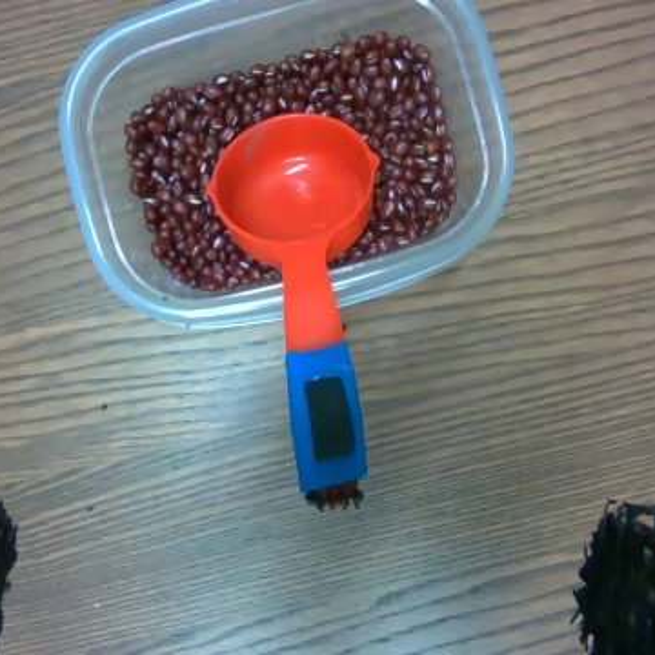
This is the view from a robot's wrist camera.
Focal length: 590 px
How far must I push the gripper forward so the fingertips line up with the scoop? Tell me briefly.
Roughly 18 cm ahead of the tips.
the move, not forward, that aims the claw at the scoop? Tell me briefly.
About 1 cm to the left and 2 cm up.
